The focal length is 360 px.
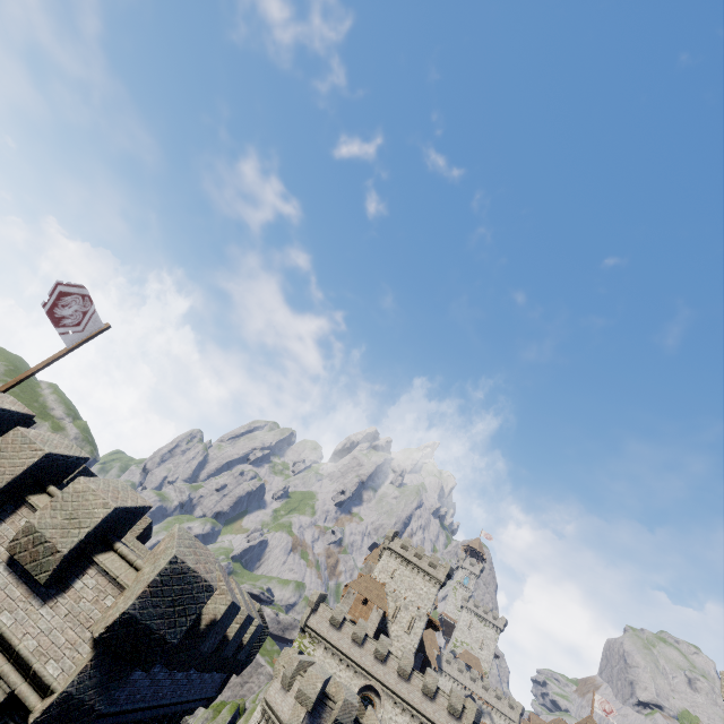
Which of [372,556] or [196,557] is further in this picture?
[372,556]

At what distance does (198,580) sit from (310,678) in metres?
23.3

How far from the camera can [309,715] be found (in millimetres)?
23500

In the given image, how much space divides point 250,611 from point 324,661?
38008 mm

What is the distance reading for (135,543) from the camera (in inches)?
673

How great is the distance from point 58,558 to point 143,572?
172 centimetres

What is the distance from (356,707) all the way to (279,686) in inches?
238

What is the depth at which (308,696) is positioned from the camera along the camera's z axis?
2369 cm

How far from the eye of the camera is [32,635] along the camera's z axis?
7.09 meters

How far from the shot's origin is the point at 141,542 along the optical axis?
59.4ft

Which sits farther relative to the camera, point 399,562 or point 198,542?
point 399,562

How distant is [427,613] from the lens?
2148 inches

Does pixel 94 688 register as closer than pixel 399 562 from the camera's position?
Yes

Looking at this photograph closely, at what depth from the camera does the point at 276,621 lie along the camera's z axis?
260 ft

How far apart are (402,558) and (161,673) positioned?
56965 mm

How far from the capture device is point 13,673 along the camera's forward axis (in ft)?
22.2

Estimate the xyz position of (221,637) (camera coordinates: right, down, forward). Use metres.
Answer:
(-3.88, 7.59, 9.98)

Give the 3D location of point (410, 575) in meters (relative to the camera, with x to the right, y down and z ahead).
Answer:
(7.68, 34.06, 57.81)

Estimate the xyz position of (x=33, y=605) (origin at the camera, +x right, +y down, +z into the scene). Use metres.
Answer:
(-6.71, 4.97, 7.39)

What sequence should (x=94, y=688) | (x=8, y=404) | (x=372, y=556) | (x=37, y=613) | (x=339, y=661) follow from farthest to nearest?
(x=372, y=556) → (x=339, y=661) → (x=8, y=404) → (x=37, y=613) → (x=94, y=688)

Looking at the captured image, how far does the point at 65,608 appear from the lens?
740cm

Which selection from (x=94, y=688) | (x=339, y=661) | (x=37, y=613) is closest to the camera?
(x=94, y=688)

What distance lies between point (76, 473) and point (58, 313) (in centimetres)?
865
